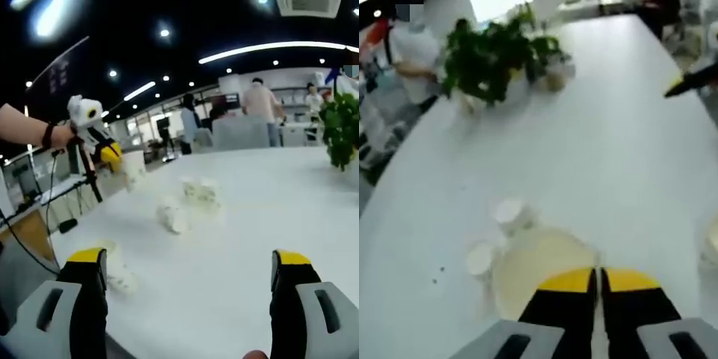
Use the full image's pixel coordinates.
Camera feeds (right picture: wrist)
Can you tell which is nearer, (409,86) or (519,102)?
(519,102)

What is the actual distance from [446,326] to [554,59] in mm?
738

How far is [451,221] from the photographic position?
48.4 centimetres

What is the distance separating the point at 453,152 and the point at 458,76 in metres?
0.229

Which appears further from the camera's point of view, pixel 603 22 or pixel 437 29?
pixel 437 29

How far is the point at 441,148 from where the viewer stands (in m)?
0.726

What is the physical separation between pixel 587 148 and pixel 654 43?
741 mm

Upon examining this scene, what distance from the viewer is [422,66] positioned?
1090 millimetres

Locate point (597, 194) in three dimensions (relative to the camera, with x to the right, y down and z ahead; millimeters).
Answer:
(106, 27, 396)

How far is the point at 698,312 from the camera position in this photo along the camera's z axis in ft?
0.681

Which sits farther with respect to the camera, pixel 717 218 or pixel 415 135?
pixel 415 135

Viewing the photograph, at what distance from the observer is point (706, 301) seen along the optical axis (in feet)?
0.692

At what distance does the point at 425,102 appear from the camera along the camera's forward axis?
1.284 m

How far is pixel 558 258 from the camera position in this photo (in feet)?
0.415

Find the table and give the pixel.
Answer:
(612,123)

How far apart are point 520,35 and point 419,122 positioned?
732 millimetres

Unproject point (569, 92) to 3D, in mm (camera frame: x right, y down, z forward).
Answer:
(89, -273, 671)

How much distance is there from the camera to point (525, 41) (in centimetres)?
56.8
